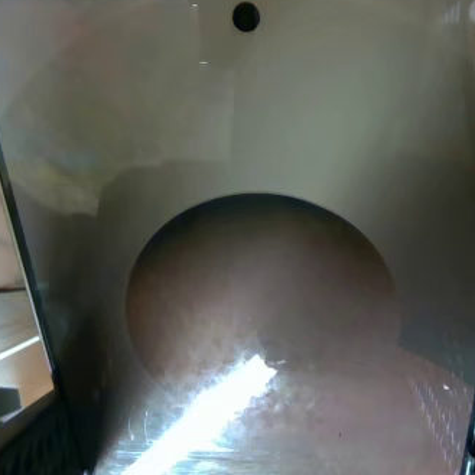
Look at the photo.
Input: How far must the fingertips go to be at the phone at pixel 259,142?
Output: approx. 5.6 cm
